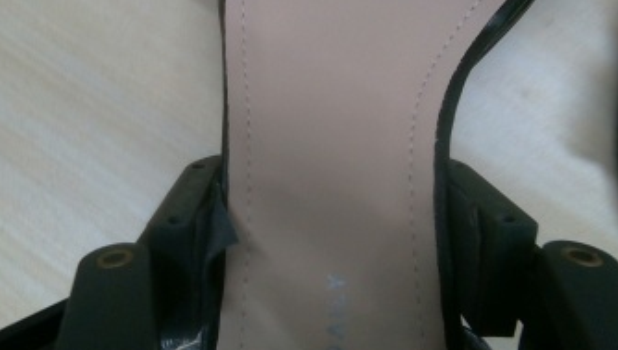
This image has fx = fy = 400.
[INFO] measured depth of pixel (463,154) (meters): 0.132
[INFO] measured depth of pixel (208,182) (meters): 0.084
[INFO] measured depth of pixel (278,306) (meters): 0.080
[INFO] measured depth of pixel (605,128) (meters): 0.128
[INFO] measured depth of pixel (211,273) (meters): 0.080
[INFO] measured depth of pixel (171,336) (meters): 0.072
